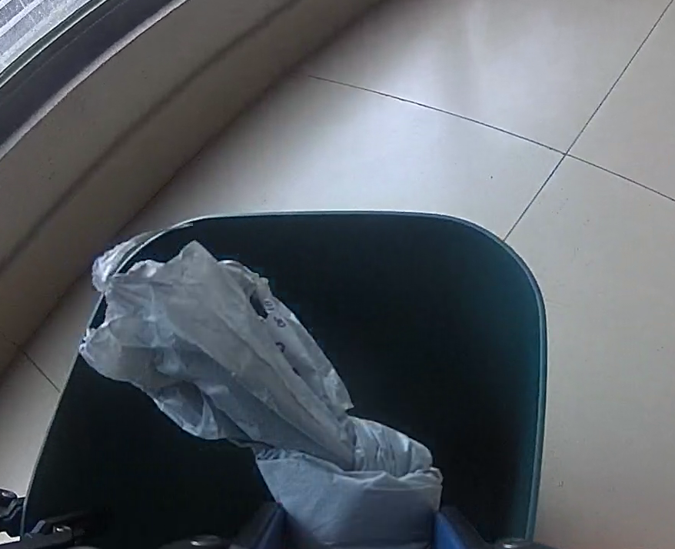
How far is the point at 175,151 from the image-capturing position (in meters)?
0.783

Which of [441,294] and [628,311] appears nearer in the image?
[441,294]

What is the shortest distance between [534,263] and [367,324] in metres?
0.293

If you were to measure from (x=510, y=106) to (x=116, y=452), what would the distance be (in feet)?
2.039

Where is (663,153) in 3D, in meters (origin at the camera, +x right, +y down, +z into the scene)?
(0.378, -0.161, 0.599)

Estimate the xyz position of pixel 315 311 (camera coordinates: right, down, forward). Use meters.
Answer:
(-0.012, 0.020, 0.320)

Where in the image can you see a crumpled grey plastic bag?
(251,367)

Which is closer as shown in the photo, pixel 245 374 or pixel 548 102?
pixel 245 374

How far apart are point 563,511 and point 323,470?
0.360 meters

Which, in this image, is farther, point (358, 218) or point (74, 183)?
point (74, 183)

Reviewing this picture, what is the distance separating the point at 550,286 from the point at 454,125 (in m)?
0.269

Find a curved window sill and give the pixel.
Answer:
(128, 114)

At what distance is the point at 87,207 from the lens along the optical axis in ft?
2.327

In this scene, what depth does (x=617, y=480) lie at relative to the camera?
40.3 centimetres

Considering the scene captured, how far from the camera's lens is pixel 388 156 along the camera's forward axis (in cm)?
69.6

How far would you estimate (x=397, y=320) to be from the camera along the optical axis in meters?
0.311

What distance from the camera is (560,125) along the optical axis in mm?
662

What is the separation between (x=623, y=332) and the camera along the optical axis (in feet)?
1.575

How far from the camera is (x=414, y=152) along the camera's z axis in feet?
2.258
